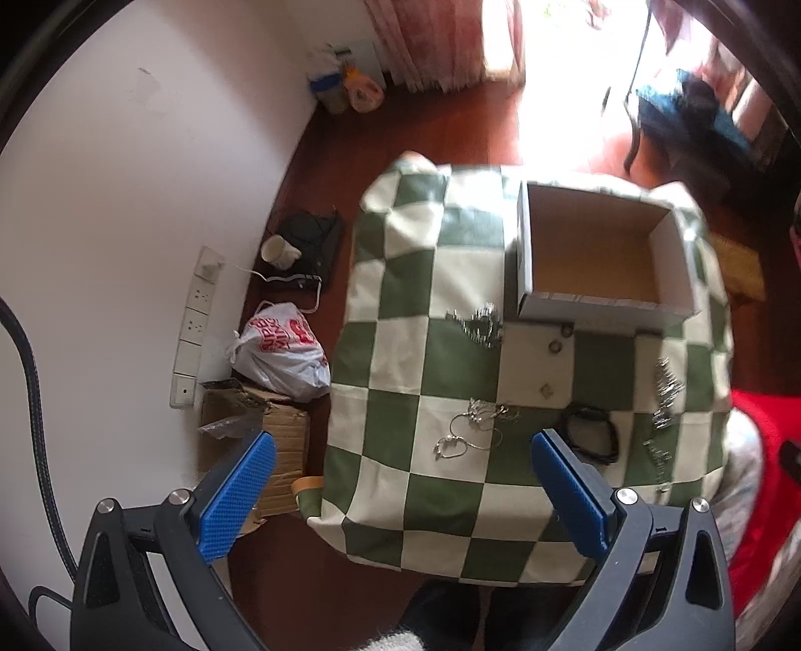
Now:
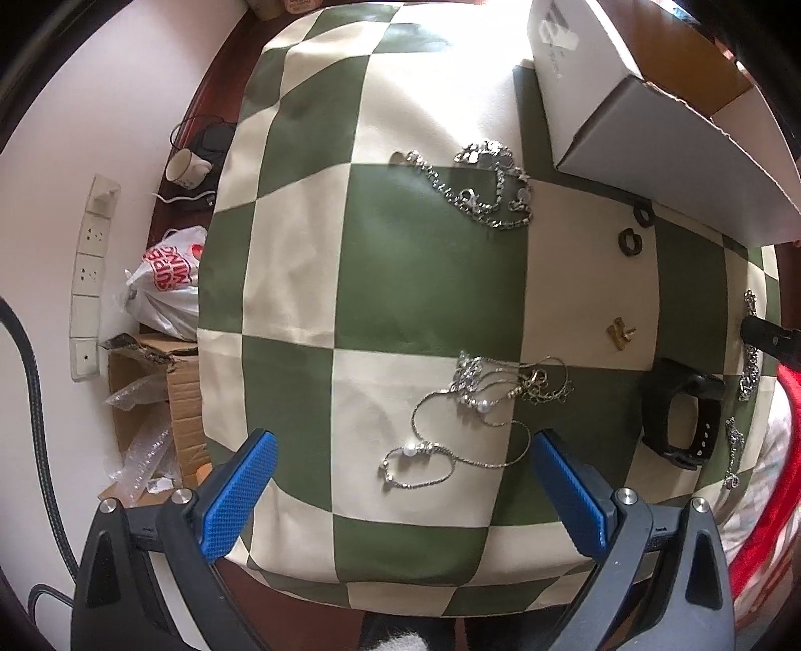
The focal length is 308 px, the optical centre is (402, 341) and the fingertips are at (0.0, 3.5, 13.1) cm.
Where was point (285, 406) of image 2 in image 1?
[392, 421]
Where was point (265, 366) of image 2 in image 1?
[382, 404]
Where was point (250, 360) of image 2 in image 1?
[373, 401]
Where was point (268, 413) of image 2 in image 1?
[381, 426]
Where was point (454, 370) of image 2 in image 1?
[468, 405]
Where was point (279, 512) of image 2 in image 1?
[378, 478]
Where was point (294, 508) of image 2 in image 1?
[388, 473]
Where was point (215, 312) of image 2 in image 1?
[349, 375]
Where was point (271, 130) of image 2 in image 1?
[383, 280]
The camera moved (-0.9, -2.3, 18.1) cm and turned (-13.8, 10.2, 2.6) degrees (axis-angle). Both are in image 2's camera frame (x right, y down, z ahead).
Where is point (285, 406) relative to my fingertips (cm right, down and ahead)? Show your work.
Match in image 1: (392, 421)
Lens distortion: small
With the camera's turn undone = (392, 421) rotated by (13.8, -10.2, -2.6) degrees = (339, 347)
Shift in y = 347 − 406 = -59 px
Pixels from centre = 347 − 341 = 6 px
Depth = (focal length × move down − pixels from centre × move ahead) / shift = (308 × (-2.3) − 6 × 18.1) / (-59) = (-708.4 − 108.6) / (-59) = -817 / (-59) = 13.8 cm
Right of the camera ≈ -5.7 cm
Down from the camera ≈ 3.2 cm
Offset = (right, down, depth) − fingertips = (-5.7, 3.2, 13.8) − (0.0, 3.5, 13.1) = (-5.7, -0.3, 0.7) cm
Between the fingers? no
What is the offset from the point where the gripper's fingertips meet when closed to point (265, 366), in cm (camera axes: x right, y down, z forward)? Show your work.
Match in image 1: (382, 404)
Lens distortion: too large to triangulate
Estimated depth ≈ 14.7 cm
Right of the camera ≈ -7.1 cm
Down from the camera ≈ 1.3 cm
Offset = (right, down, depth) − fingertips = (-7.1, 1.3, 14.7) − (0.0, 3.5, 13.1) = (-7.1, -2.2, 1.6) cm
Between the fingers? no
